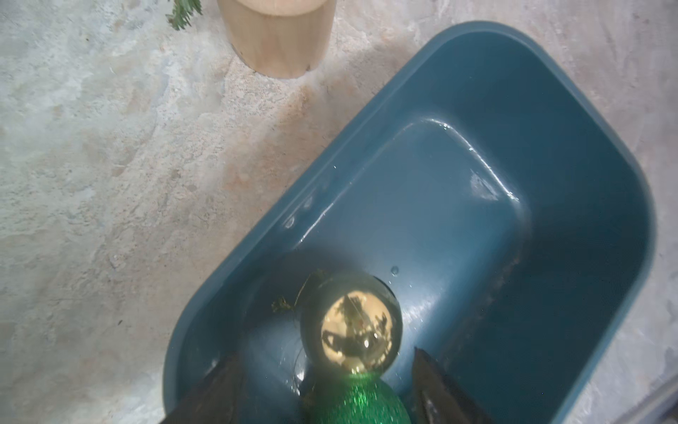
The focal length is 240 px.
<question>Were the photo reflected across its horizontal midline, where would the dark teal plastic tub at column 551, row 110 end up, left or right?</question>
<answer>right</answer>
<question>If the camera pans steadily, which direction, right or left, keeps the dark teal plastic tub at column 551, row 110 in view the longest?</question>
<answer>right</answer>
